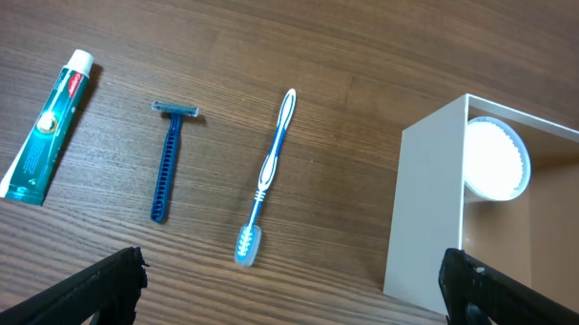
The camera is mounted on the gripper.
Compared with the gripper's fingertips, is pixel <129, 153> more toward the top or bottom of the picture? Pixel <129, 153> is nearer the top of the picture than the gripper's fingertips.
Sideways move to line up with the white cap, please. With respect to the gripper tips, the lateral displacement of the white cap is 19.7 cm to the left.
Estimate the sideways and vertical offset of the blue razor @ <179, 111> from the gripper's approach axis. Aligning the claw with the blue razor @ <179, 111> in the gripper frame takes 10.9 cm to the left and 2.1 cm down.
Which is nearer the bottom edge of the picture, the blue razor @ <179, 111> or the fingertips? The fingertips are closer to the bottom edge than the blue razor @ <179, 111>.
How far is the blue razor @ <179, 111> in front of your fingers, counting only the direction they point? In the pointing direction, the distance still to close between the jaws and the blue razor @ <179, 111> is 21.5 cm.
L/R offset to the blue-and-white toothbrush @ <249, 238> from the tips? Relative to the jaws, the side-to-side position of the blue-and-white toothbrush is 3.9 cm to the left.
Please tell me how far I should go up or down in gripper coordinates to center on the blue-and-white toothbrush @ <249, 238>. The TCP, moving up or down in the end effector's frame to center on the blue-and-white toothbrush @ <249, 238>, needs to go 11.7 cm down.
